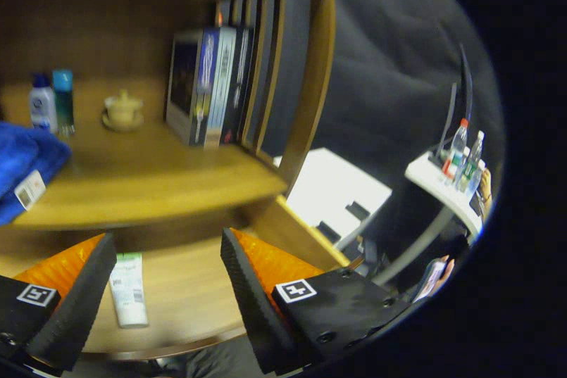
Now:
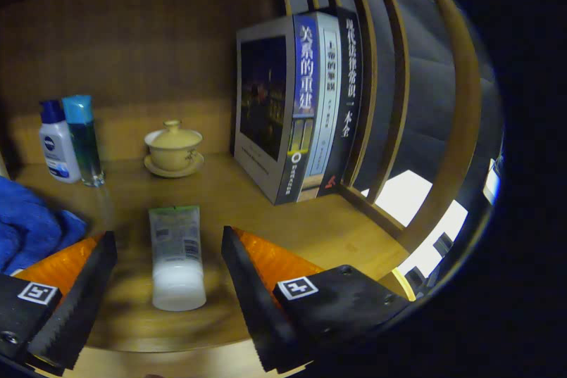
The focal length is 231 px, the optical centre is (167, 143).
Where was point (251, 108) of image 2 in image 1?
[177, 86]
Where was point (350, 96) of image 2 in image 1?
[238, 81]
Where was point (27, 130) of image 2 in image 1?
[14, 96]
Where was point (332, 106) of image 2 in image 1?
[224, 87]
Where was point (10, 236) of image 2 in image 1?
[36, 147]
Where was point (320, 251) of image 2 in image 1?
[214, 170]
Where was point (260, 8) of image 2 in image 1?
[197, 15]
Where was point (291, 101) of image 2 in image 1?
[196, 82]
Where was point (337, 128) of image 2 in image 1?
[228, 100]
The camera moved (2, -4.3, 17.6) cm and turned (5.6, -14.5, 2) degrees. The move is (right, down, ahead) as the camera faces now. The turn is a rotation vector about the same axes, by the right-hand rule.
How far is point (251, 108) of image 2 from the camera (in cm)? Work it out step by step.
Match in image 1: (177, 86)
Lens distortion: too large to triangulate
Depth ≈ 32.2 cm
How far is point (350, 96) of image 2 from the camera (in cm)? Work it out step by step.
Match in image 1: (238, 81)
Lens distortion: too large to triangulate
Depth ≈ 20.6 cm
